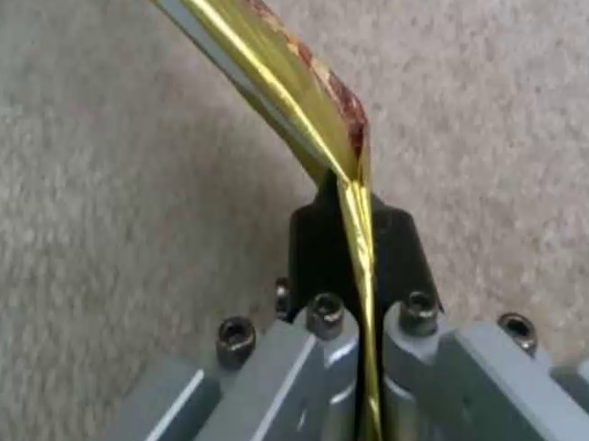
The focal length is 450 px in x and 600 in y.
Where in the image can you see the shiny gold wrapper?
(230,25)

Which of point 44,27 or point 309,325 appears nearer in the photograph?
point 309,325

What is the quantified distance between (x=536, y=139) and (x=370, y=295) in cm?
14.2

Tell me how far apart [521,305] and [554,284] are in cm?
2.0

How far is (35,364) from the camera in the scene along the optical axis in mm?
115

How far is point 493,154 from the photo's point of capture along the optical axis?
0.618ft

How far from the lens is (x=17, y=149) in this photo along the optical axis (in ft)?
0.45

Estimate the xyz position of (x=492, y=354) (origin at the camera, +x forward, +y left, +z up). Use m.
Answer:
(0.073, -0.033, -0.017)

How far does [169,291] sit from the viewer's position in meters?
0.13

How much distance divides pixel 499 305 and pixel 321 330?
3.78 inches

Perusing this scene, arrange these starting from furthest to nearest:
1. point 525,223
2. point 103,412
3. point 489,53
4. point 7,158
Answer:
point 489,53, point 525,223, point 7,158, point 103,412

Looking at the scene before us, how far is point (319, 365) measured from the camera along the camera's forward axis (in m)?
0.09

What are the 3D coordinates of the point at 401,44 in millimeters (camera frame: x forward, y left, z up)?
(201, -49, 61)

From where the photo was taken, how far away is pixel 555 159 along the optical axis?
198mm

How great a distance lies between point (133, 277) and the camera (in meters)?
0.13

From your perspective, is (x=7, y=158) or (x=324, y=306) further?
(x=7, y=158)

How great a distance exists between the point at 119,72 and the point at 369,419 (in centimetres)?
11.9

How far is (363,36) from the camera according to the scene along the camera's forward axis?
0.20 metres
